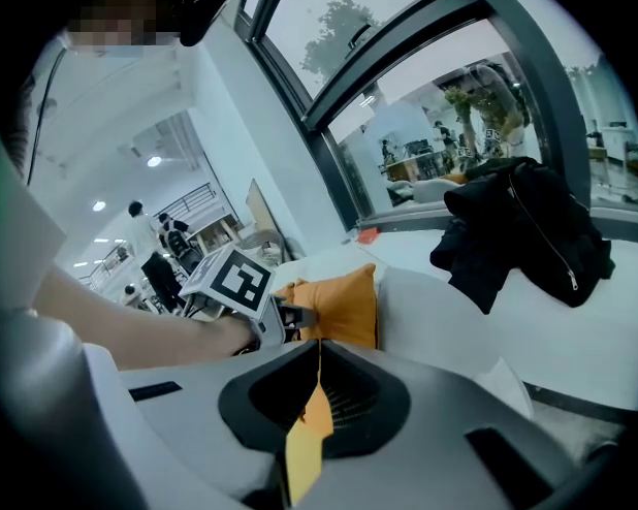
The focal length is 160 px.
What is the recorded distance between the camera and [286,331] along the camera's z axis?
0.200m

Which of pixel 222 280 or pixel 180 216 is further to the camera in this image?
pixel 180 216

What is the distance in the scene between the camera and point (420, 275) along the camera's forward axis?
0.273 metres

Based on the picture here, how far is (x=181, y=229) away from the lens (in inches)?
80.90

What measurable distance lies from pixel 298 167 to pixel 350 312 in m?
0.730

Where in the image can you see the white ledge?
(610,345)

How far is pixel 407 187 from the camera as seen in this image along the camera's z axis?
116.8 centimetres

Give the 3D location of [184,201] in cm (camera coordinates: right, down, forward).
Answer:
(-546.3, -220.3, 503.6)

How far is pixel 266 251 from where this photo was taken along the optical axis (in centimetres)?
91.5

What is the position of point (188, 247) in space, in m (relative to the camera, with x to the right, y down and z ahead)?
(-2.098, -0.141, 2.086)

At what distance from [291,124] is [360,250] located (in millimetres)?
769

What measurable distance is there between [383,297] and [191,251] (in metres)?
2.852

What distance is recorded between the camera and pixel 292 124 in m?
0.680

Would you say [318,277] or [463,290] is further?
[318,277]

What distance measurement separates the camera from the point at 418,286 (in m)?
0.256

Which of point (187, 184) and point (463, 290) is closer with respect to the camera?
point (463, 290)

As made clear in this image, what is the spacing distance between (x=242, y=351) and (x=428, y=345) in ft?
0.858

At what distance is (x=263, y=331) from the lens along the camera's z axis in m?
0.148
